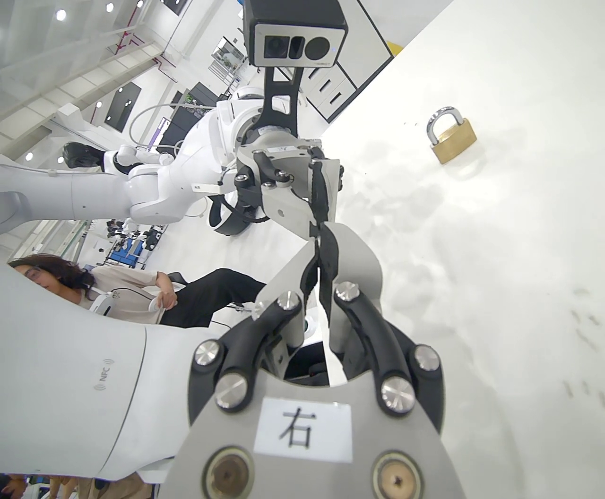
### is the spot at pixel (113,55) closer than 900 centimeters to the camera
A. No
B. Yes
B. Yes

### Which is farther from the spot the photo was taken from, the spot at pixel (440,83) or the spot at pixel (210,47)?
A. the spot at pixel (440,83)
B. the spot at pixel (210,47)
B. the spot at pixel (210,47)

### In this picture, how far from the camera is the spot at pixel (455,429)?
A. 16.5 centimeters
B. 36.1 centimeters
A. 16.5 centimeters

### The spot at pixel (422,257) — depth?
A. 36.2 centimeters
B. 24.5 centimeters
B. 24.5 centimeters

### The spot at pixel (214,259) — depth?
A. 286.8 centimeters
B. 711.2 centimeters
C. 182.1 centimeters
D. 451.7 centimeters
A. 286.8 centimeters

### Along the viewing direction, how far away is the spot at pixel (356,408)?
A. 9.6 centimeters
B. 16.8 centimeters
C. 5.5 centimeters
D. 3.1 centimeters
C. 5.5 centimeters

